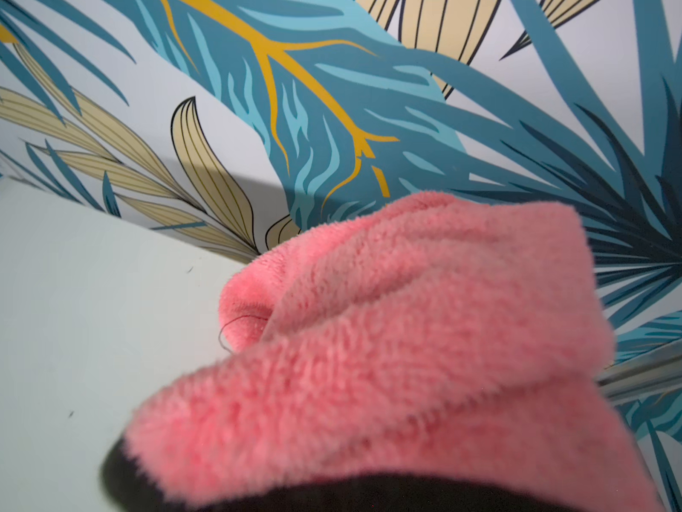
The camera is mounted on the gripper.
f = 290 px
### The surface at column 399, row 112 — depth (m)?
The camera is 0.256 m from the surface at column 399, row 112.

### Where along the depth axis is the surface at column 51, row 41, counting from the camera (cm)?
Looks like 28.7 cm.

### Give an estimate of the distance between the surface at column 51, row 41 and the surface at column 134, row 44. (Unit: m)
Roughly 0.102 m.

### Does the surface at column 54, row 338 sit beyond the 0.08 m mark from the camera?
yes

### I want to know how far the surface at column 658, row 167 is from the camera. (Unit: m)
I'd say 0.235 m.

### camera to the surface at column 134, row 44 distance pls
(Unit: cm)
It's 26.9 cm away.

